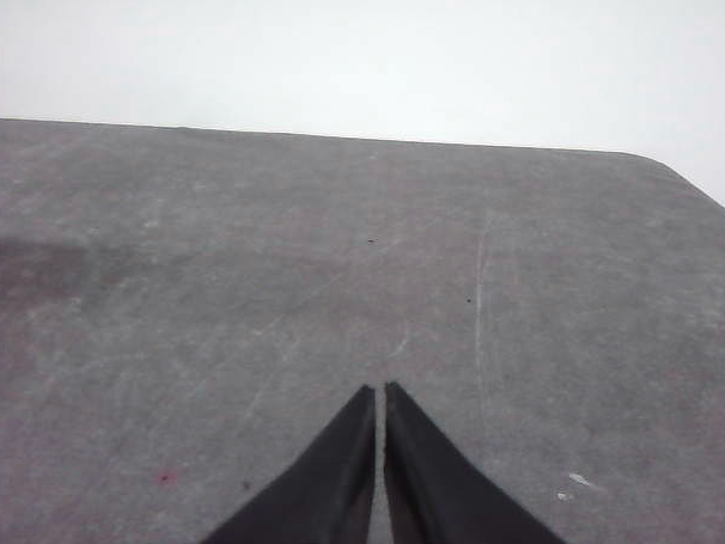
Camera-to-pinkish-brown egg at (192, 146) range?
not visible
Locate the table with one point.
(224, 287)
